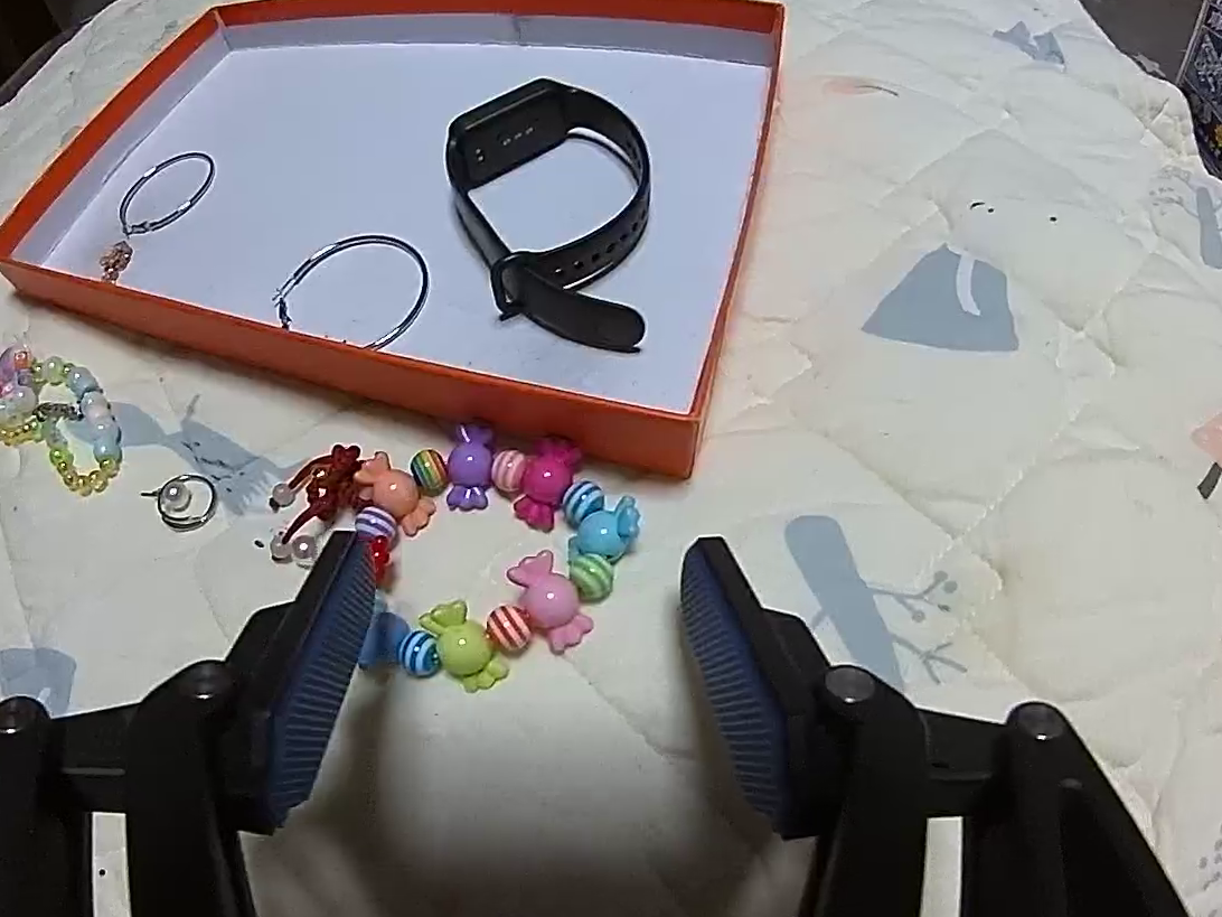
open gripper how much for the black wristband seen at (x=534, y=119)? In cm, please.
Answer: 5.6 cm
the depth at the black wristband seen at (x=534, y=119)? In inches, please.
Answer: 8.7 in
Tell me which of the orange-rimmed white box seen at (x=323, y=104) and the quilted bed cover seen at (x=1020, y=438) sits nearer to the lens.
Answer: the quilted bed cover
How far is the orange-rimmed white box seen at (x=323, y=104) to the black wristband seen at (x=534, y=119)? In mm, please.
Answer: 116 mm
